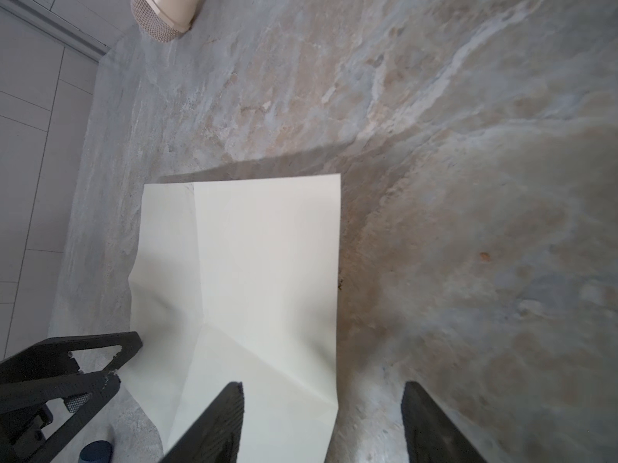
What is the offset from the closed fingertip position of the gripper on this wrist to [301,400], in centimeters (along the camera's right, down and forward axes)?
(-0.6, 2.9, 4.4)

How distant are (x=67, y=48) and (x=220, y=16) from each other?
0.49m

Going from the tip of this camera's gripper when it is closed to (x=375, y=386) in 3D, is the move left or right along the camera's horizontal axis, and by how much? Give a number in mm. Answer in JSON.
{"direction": "right", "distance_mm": 28}

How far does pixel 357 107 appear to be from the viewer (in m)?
0.14

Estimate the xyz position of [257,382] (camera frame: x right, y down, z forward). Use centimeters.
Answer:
(-3.1, 8.7, 15.4)

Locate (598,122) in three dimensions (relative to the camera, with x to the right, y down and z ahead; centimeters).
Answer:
(9.5, -3.3, 8.5)

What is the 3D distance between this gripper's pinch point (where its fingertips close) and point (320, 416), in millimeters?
48

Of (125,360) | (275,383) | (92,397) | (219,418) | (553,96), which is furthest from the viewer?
(125,360)

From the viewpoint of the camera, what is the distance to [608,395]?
7.1 cm

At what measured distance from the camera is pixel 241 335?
16.8cm

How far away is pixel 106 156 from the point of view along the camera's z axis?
0.42 metres

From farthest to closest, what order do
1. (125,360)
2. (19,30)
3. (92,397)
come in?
(19,30) → (125,360) → (92,397)

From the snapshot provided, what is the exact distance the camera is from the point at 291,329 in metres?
0.14

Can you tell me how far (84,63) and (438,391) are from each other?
776 millimetres

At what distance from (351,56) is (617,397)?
17.4 cm

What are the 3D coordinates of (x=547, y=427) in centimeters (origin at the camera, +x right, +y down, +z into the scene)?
(7.8, 6.0, 7.7)

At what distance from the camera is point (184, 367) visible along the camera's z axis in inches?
8.03

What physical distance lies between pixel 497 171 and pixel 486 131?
0.02 meters

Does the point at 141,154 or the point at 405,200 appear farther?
the point at 141,154

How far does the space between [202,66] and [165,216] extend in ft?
0.46

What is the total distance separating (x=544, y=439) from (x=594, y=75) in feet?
0.37

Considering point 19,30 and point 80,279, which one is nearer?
point 80,279

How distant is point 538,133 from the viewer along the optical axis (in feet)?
0.31

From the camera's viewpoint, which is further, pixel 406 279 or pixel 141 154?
pixel 141 154

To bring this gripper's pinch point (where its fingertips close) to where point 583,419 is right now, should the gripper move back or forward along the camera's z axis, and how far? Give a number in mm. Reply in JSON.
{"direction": "back", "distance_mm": 17}

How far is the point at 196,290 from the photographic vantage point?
20.6 centimetres

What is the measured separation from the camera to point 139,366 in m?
0.25
